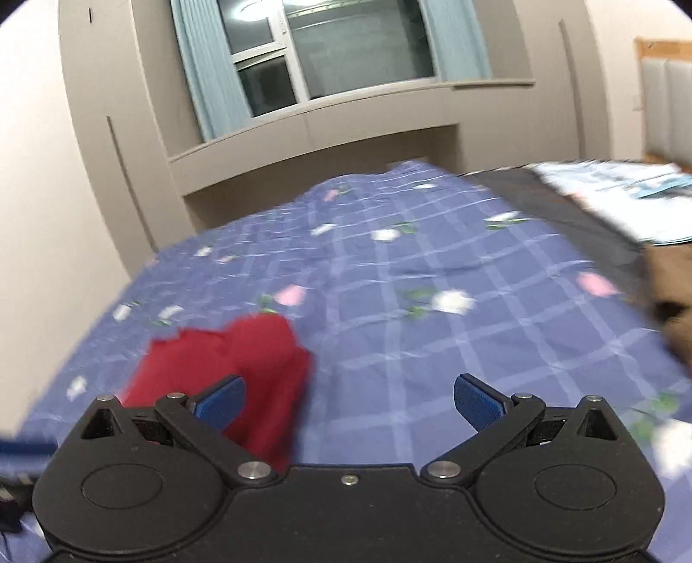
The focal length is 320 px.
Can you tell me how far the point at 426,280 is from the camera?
387mm

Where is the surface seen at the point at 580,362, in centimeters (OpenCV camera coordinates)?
(19.0, 5.2, 21.3)

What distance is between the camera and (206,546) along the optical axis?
3.5cm

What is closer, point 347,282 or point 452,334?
point 452,334

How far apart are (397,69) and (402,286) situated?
1.944 m

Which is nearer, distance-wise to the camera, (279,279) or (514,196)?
(279,279)

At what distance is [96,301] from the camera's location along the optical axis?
4.149ft

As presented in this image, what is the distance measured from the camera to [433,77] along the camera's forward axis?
162.6cm

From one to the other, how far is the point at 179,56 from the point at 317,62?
34.54 inches

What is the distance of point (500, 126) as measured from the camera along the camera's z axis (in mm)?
1239

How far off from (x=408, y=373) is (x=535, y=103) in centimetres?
159.8

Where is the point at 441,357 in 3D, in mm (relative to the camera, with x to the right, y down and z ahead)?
(81, 51, 273)

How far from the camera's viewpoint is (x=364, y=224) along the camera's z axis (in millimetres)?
618

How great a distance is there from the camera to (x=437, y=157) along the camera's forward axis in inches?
66.84

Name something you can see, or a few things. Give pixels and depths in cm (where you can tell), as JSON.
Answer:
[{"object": "red garment", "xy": [242, 368]}, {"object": "bedspread", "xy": [433, 269], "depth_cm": 40.7}]

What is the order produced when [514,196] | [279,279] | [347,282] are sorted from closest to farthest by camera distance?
[347,282]
[279,279]
[514,196]

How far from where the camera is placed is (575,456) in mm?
51

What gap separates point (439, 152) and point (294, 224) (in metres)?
1.221
